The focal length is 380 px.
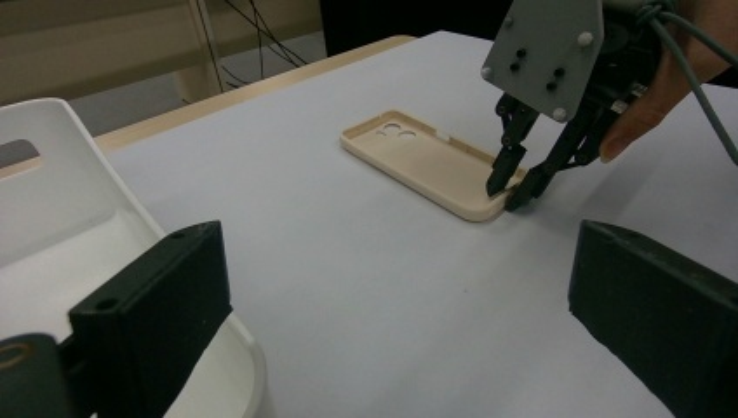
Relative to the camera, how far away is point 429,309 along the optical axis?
0.223m

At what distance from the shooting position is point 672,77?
19.8 cm

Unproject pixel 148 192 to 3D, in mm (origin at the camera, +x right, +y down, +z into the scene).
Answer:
(-186, -14, 321)

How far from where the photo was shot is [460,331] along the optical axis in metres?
0.211

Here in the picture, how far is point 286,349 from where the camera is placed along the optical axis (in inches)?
8.04

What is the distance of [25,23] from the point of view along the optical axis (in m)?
1.172

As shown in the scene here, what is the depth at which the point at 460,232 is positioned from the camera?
27.4cm

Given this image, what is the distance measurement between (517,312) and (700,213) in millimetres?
185

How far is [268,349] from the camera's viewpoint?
8.05 inches

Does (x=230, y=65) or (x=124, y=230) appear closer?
(x=124, y=230)

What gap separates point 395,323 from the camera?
21.6 centimetres

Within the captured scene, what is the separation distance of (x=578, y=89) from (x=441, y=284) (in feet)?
0.436

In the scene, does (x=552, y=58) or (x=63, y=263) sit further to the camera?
(x=63, y=263)

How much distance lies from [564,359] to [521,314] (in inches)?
1.25

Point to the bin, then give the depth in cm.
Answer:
(53,175), 26.0 cm

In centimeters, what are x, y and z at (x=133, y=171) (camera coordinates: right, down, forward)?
(-21.7, -3.5, 34.9)

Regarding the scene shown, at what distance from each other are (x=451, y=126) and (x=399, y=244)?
18.6 centimetres
